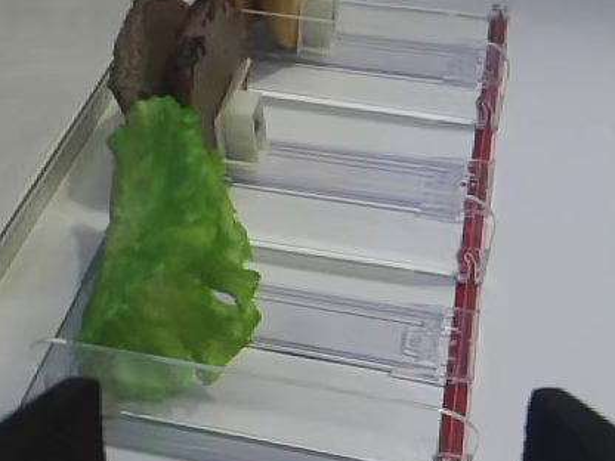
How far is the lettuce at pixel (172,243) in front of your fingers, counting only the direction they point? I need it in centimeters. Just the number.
15.9
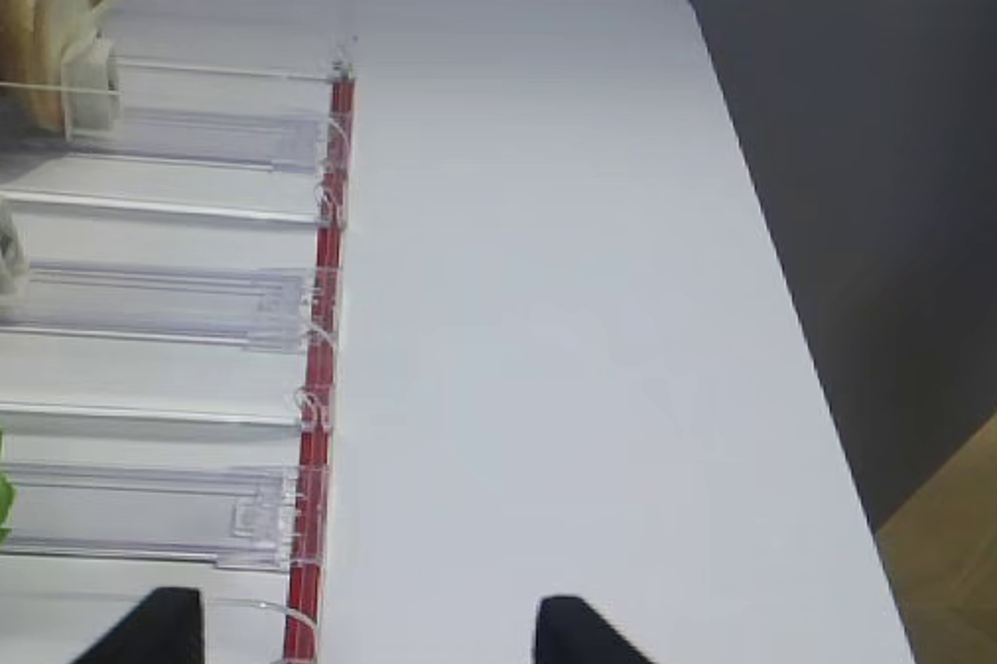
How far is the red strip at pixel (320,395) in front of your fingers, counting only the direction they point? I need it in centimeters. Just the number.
24.8
